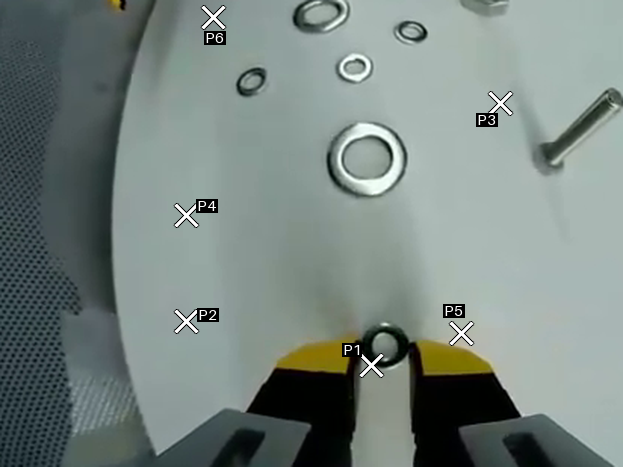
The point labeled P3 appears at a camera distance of 13.1 cm.
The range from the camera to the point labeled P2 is 14.2 cm.
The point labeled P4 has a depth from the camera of 15.2 cm.
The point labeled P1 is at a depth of 12.3 cm.
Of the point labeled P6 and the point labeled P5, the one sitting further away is the point labeled P6.
